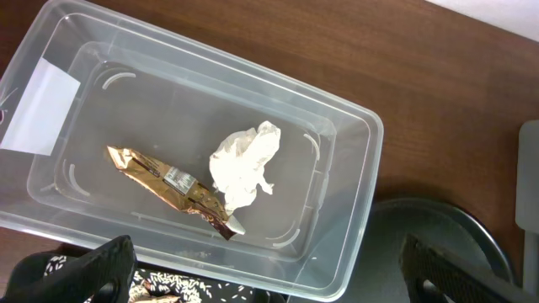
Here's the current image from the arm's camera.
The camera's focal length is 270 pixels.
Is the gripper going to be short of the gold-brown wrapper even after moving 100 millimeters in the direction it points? Yes
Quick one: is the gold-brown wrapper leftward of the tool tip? Yes
